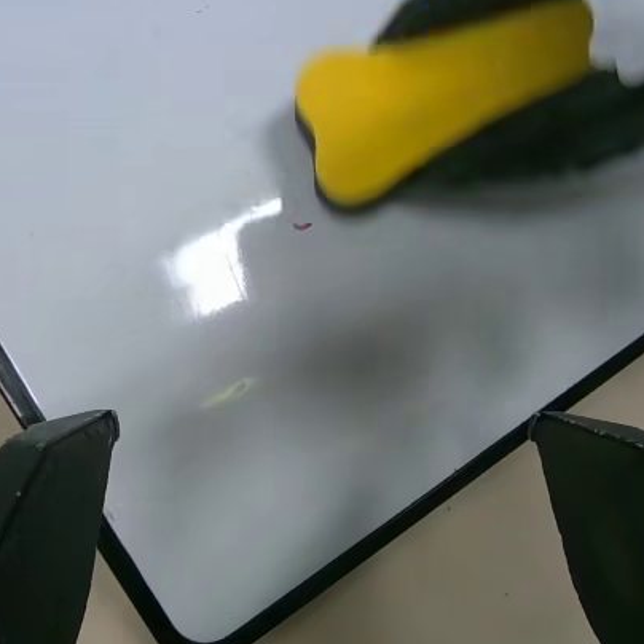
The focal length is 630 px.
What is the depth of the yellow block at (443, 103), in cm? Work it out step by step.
Real span ≈ 6.3 cm
Opposite edges: (315, 135), (588, 67)
Apparent span = √((588 − 315)² + (135 − 67)²) = 281 px
Distance = focal length × real span / apparent span = 630 × 6.3 / 281 = 14.1 cm
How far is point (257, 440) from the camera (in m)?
0.138
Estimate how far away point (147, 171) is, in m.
0.141
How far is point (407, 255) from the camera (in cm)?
15.3
